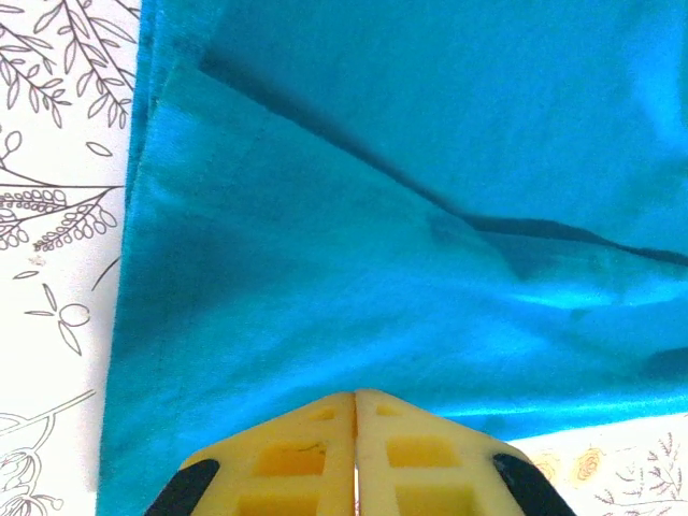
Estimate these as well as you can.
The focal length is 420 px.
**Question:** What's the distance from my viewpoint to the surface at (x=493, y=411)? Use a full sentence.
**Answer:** The surface at (x=493, y=411) has a depth from the camera of 17.0 cm.

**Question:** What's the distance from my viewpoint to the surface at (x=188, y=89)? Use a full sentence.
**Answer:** The surface at (x=188, y=89) has a depth from the camera of 9.2 cm.

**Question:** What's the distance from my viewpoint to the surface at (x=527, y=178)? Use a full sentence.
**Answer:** The surface at (x=527, y=178) has a depth from the camera of 16.2 cm.

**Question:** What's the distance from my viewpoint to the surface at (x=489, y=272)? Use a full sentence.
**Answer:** The surface at (x=489, y=272) has a depth from the camera of 13.8 cm.

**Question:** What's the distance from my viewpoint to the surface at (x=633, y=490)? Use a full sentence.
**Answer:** The surface at (x=633, y=490) has a depth from the camera of 26.4 cm.

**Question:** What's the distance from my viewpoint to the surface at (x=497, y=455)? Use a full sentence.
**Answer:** The surface at (x=497, y=455) has a depth from the camera of 6.3 cm.

